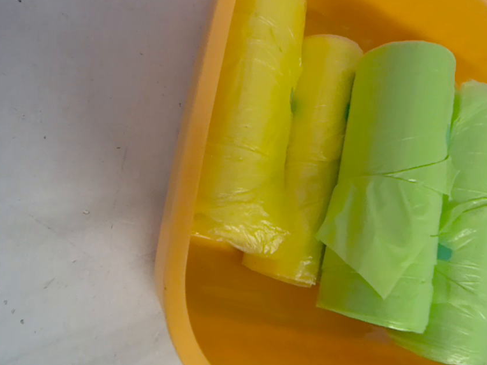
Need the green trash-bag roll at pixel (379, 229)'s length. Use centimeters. about 12.5cm
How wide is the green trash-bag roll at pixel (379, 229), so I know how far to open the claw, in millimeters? about 49mm
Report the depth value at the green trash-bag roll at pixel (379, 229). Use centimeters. about 16.7cm
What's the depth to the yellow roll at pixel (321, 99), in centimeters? about 21.2cm
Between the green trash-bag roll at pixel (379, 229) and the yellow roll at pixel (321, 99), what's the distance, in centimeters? about 7.8cm
